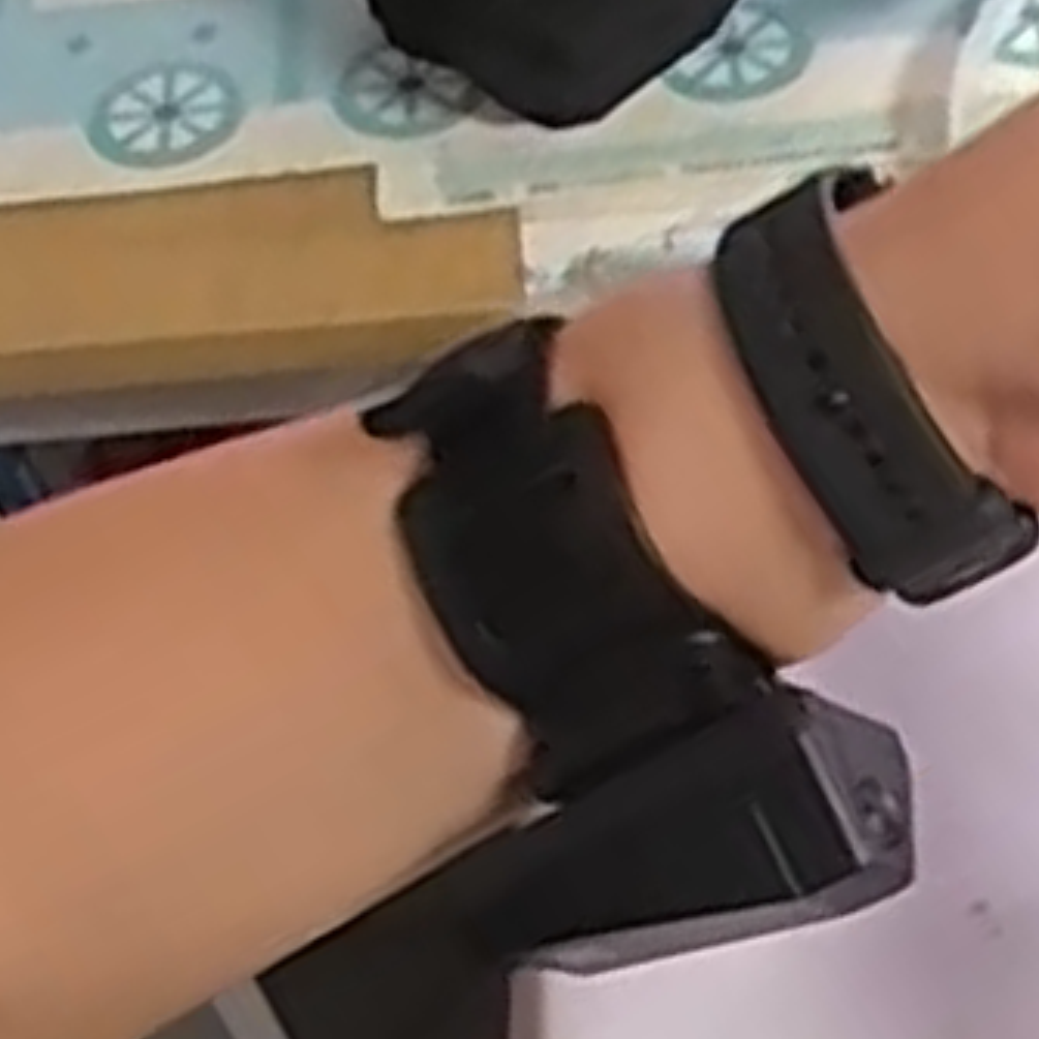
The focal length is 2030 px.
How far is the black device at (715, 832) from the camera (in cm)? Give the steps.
Opposite edges: (499, 959), (903, 743)
Real size ≈ 7.2 cm
Apparent size = sqrt((903 - 499)^2 + (959 - 743)^2) = 458 px
Depth = focal length * real size / apparent size = 2030 * 7.2 / 458 = 31.9 cm
